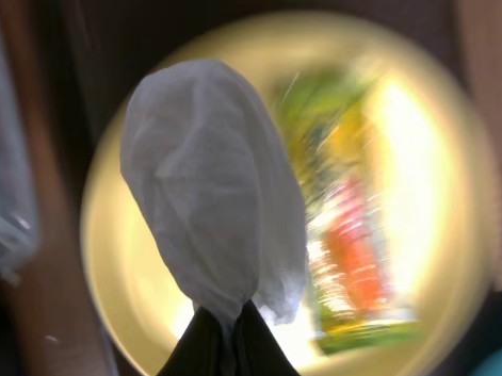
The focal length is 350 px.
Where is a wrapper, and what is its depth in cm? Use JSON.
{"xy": [337, 144], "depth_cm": 17.2}
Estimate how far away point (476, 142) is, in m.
0.186
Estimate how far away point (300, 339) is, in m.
0.181
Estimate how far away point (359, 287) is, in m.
0.180
